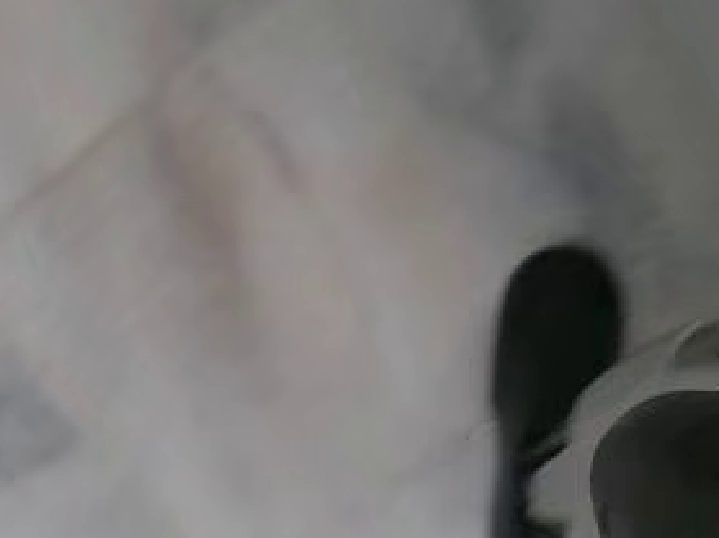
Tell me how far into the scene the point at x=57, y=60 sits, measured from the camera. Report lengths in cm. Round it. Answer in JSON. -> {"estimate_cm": 61}
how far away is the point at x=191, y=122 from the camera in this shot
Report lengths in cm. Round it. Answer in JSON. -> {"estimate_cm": 61}
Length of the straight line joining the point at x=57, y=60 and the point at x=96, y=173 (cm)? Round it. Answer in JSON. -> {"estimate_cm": 7}
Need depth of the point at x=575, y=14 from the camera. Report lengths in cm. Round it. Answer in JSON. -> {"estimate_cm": 61}
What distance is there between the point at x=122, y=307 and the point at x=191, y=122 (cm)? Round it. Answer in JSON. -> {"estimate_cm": 11}
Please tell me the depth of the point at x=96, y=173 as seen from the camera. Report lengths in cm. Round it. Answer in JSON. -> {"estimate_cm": 61}
